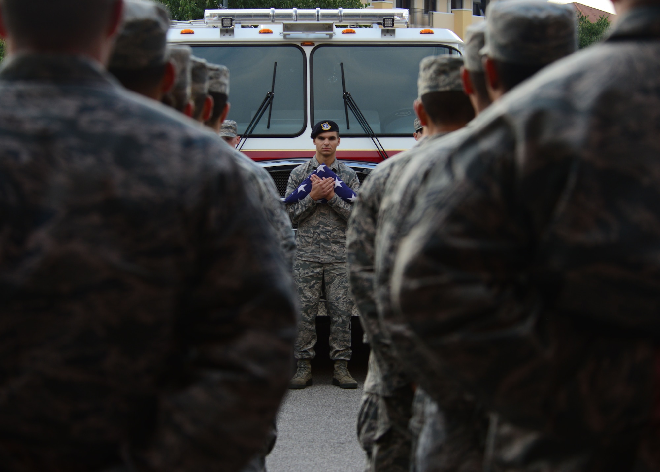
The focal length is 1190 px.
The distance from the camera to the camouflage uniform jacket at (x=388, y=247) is 376.3 centimeters.
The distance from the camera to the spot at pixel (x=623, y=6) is 301.7 centimeters.
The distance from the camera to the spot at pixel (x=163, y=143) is 293.9 centimeters.
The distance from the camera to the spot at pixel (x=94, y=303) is 287.9 centimeters.
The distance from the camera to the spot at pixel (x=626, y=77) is 289.9 centimeters.
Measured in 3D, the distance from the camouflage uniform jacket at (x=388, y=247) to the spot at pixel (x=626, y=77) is 110.2 centimeters.
